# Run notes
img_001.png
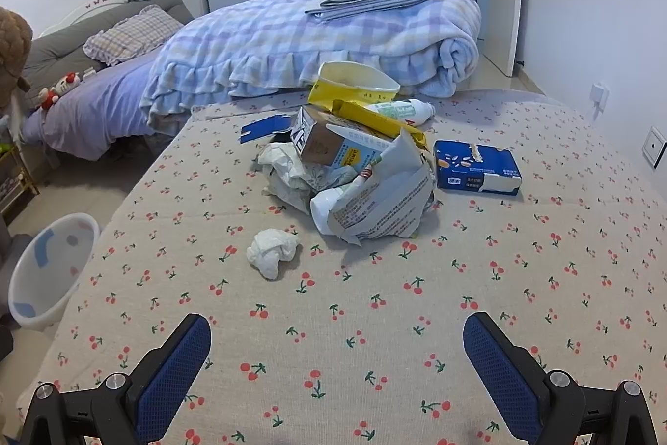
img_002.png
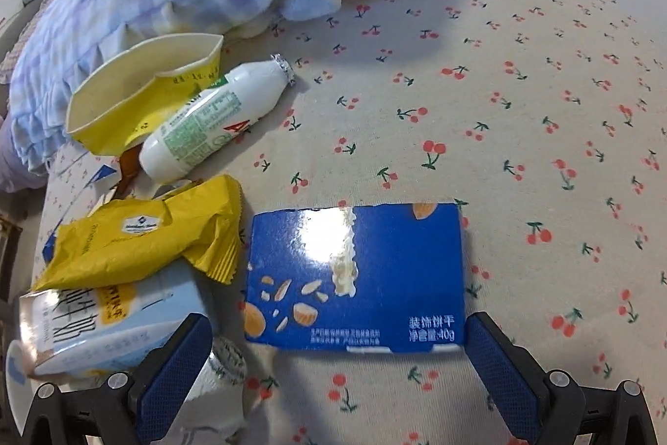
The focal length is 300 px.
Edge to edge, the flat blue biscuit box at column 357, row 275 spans 5.8 cm.
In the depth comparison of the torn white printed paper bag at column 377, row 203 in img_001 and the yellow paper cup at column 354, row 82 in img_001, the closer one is the torn white printed paper bag.
